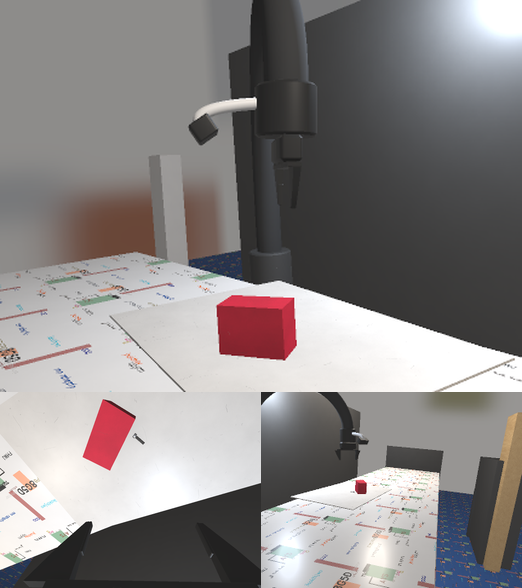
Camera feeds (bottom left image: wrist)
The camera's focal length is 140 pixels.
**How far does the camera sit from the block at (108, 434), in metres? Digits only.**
0.17

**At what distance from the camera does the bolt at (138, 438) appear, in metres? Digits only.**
0.22

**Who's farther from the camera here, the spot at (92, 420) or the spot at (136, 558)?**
spot at (136, 558)

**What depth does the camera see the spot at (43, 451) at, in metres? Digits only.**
0.24

